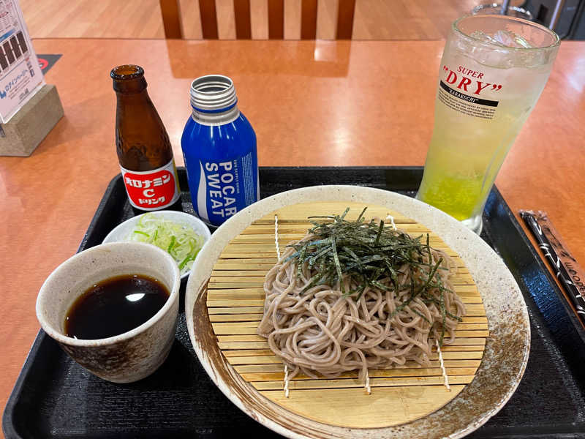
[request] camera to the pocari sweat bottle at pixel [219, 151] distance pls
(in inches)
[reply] Approximately 18.3 in.
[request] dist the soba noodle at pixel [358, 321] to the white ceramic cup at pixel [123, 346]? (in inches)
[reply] Approximately 6.1 in.
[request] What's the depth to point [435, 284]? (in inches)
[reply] Approximately 16.6 in.
